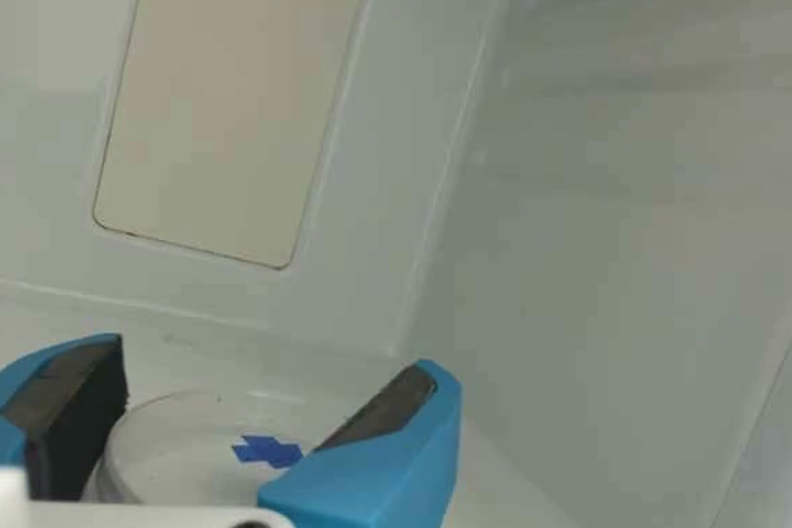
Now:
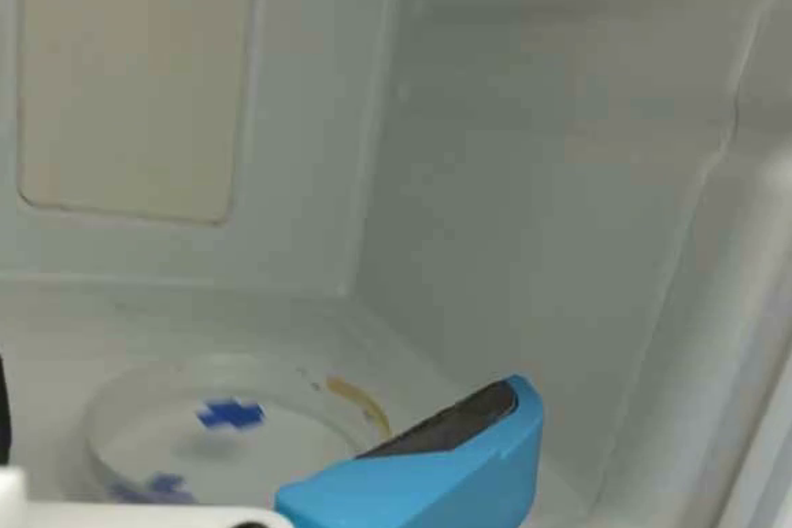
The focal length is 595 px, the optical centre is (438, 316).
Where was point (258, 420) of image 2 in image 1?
moved
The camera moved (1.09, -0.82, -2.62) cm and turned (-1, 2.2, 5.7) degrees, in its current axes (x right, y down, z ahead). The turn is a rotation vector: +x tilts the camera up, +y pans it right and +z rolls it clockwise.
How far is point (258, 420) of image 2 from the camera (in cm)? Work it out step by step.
In image 1: it moved, so can't triangulate
Estimated depth ~ 24.8 cm
